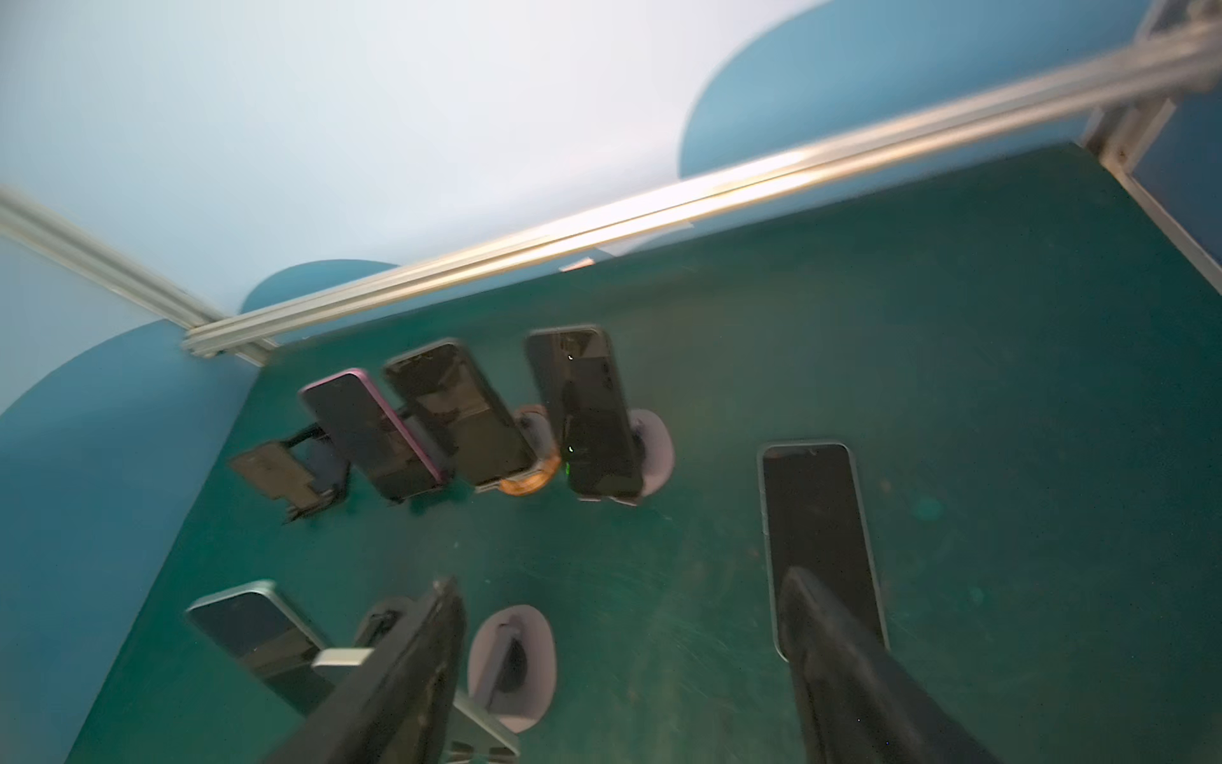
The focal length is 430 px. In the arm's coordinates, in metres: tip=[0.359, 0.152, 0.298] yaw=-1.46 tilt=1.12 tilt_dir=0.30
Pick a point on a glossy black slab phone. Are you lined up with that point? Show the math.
Glossy black slab phone: at (435, 375)
Where the gripper would land if lowered straight down: (745, 650)
Gap right in the image ≈ -0.200 m
Gap up in the image ≈ 0.173 m
Image right, in the arm's axes = (cos(yaw), sin(yaw)) = (cos(-1.46), sin(-1.46)) = (0.111, -0.994)
Image up, in the arm's axes = (-sin(yaw), cos(yaw)) = (0.994, 0.111)
Move = gap right · image right + gap up · image up = -0.200 · (0.111, -0.994) + 0.173 · (0.994, 0.111) = (0.150, 0.218) m
Goal = tip + move = (0.359, 0.152) + (0.150, 0.218) = (0.509, 0.370) m
Distance to move = √(0.150² + 0.218²) = 0.265 m
Lined up (within 0.02 m)? 0.265 ≥ 0.02, so no
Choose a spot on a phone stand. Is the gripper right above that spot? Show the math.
Phone stand: at (524, 484)
Where the gripper would land if lowered straight down: (745, 650)
Gap right in the image ≈ -0.195 m
Gap up in the image ≈ 0.135 m
Image right, in the arm's axes = (cos(yaw), sin(yaw)) = (cos(-1.46), sin(-1.46)) = (0.111, -0.994)
Image up, in the arm's axes = (-sin(yaw), cos(yaw)) = (0.994, 0.111)
Move = gap right · image right + gap up · image up = -0.195 · (0.111, -0.994) + 0.135 · (0.994, 0.111) = (0.113, 0.209) m
Goal = tip + move = (0.359, 0.152) + (0.113, 0.209) = (0.472, 0.361) m
Distance to move = √(0.113² + 0.209²) = 0.238 m
Lined up (within 0.02 m)? 0.238 ≥ 0.02, so no
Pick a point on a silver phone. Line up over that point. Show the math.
Silver phone: at (248, 619)
Where the gripper would land if lowered straight down: (745, 650)
Gap right in the image ≈ -0.321 m
Gap up in the image ≈ 0.018 m
Image right, in the arm's axes = (cos(yaw), sin(yaw)) = (cos(-1.46), sin(-1.46)) = (0.111, -0.994)
Image up, in the arm's axes = (-sin(yaw), cos(yaw)) = (0.994, 0.111)
Move = gap right · image right + gap up · image up = -0.321 · (0.111, -0.994) + 0.018 · (0.994, 0.111) = (-0.018, 0.321) m
Goal = tip + move = (0.359, 0.152) + (-0.018, 0.321) = (0.341, 0.473) m
Distance to move = √((-0.018)² + 0.321²) = 0.322 m
Lined up before moving (within 0.02 m)? 0.322 ≥ 0.02, so no
